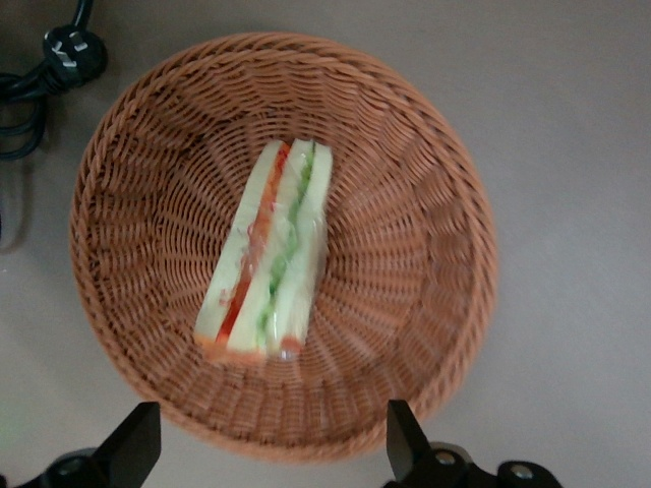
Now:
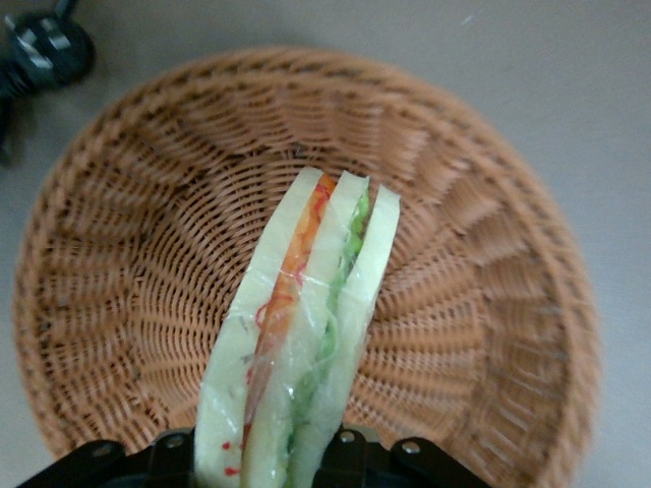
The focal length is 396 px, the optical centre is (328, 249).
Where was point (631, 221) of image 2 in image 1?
[526, 139]
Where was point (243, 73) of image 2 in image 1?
[220, 55]
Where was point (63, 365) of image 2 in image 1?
[111, 294]
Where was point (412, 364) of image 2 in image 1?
[371, 265]
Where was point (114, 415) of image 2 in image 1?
[152, 333]
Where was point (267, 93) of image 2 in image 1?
[239, 67]
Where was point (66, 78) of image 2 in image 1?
[89, 75]
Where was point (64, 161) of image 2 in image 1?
[97, 135]
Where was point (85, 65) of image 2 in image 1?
[102, 64]
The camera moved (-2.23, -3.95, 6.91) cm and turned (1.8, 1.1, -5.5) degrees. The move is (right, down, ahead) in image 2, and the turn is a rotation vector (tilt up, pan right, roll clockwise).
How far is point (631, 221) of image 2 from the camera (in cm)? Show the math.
Match in image 1: (526, 139)
Lens distortion: small
Corrected for the turn = (526, 139) rotated by (-1.8, -1.1, 5.5) degrees = (524, 172)
Parallax in x = 524 - 631 = -107 px
Pixels from centre = 524 - 328 = 196 px
Depth = (focal length * move right - pixels from centre * move ahead) / parallax = (396 * (-2.23) - 196 * 6.91) / (-107) = (-883.08 - 1354.36) / (-107) = -2237.44 / (-107) = 20.9 cm
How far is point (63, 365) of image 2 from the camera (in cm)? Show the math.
Match in image 1: (111, 294)
Lens distortion: small
Corrected for the turn = (111, 294) rotated by (-1.8, -1.1, 5.5) degrees = (96, 285)
Parallax in y = 285 - 365 = -80 px
Pixels from centre = 285 - 249 = 36 px
Depth = (focal length * move down - pixels from centre * move ahead) / parallax = (396 * (-3.95) - 36 * 6.91) / (-80) = (-1564.2 - 248.76) / (-80) = -1812.96 / (-80) = 22.7 cm
